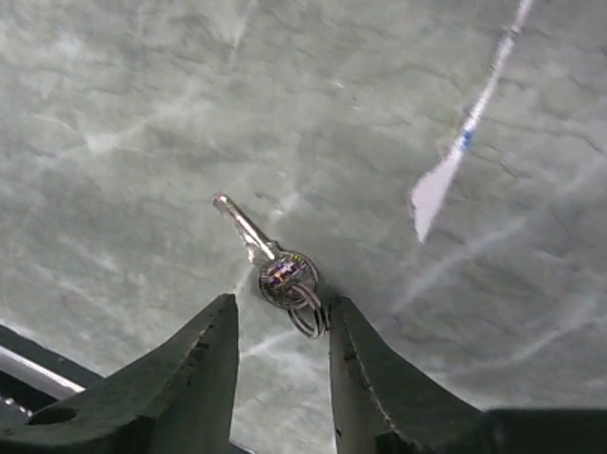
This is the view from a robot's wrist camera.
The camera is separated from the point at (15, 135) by 16.2 centimetres.
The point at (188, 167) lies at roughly 14.6 centimetres from the camera.
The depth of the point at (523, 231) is 12.3 centimetres.
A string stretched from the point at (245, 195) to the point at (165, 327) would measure 5.9 centimetres.
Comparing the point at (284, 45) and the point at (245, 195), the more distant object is the point at (245, 195).
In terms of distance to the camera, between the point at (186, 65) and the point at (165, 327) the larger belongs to the point at (165, 327).
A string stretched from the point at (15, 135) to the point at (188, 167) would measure 5.4 centimetres.
